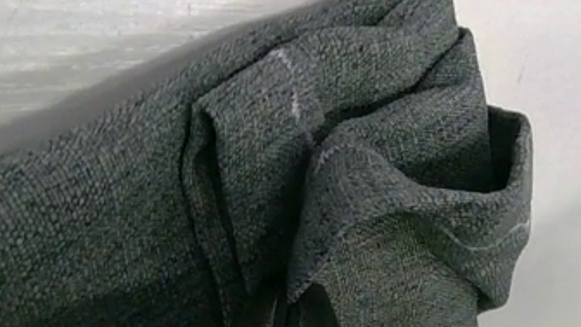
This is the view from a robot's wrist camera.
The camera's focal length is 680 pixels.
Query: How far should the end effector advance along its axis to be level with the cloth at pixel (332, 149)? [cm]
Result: 1.5cm
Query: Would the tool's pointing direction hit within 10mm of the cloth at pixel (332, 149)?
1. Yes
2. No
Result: 2
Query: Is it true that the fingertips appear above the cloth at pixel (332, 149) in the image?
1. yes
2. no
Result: 2
